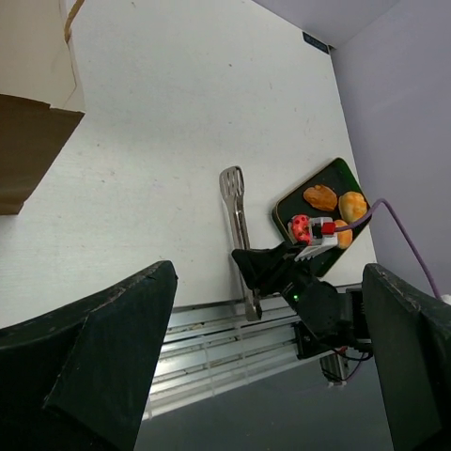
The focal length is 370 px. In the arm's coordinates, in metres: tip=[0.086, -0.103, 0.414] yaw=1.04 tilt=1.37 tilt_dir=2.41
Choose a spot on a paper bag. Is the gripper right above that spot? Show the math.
Paper bag: at (36, 103)
Going straight down, the gripper lands at: (34, 342)
Gap right in the picture ≈ -0.083 m
Gap up in the picture ≈ 0.125 m
Picture right, in the arm's axes = (cos(yaw), sin(yaw)) = (cos(1.04), sin(1.04)) = (0.506, 0.862)
Picture up, in the arm's axes = (-sin(yaw), cos(yaw)) = (-0.862, 0.506)
Move = gap right × picture right + gap up × picture up = -0.083 × (0.506, 0.862) + 0.125 × (-0.862, 0.506) = (-0.150, -0.008) m
New position = tip + move = (0.086, -0.103) + (-0.150, -0.008) = (-0.064, -0.111) m
Distance to move = √((-0.150)² + (-0.008)²) = 0.150 m
Lined up (within 0.02 m)? 0.150 ≥ 0.02, so no
